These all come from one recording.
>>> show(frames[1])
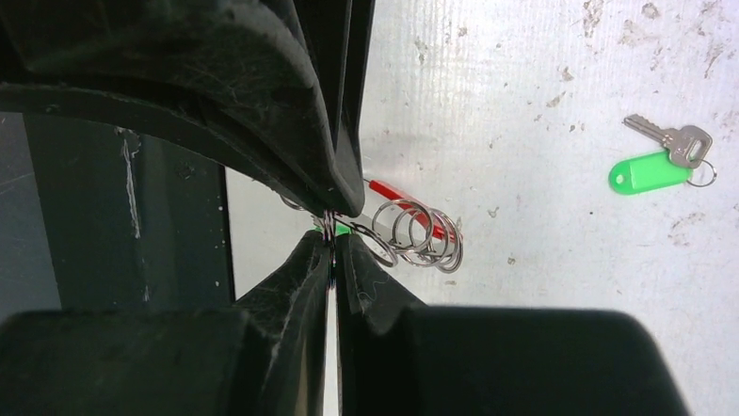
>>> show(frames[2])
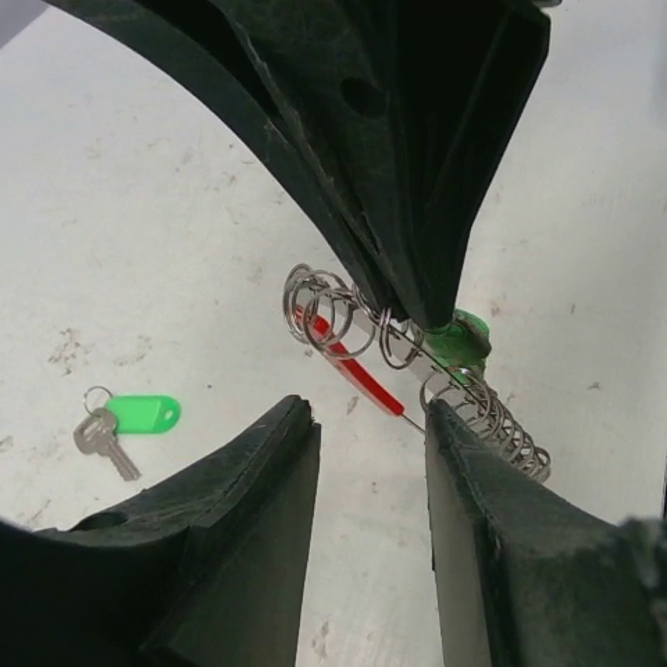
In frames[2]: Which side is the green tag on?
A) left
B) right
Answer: A)
